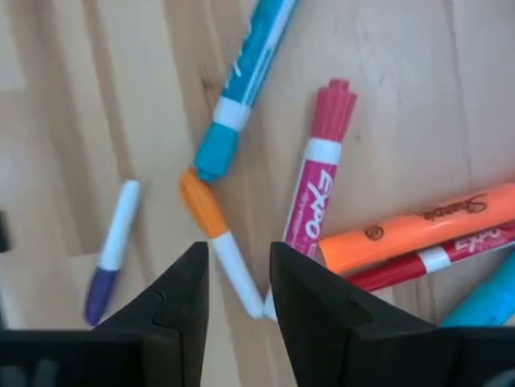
Q1. Is the pink marker at pixel (336, 100) leftward or rightward of the gripper?
A1. Right, I think.

Q2. Is the orange cap at pixel (196, 192) leftward or rightward of the gripper?
A2. Left, I think.

Q3. Is the orange marker at pixel (466, 214) leftward or rightward of the gripper?
A3. Right, I think.

